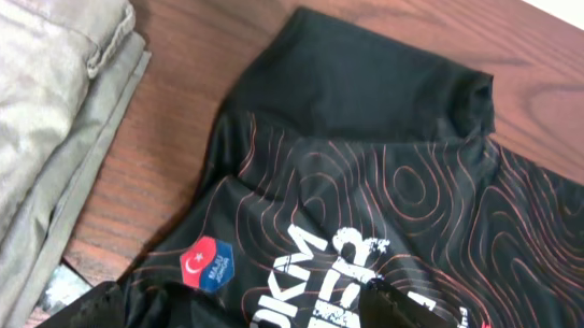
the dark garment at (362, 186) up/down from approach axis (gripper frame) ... 7 cm down
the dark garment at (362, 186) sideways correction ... 10 cm to the right
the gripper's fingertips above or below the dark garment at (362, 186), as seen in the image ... below
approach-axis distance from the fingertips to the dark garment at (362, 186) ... 19 cm
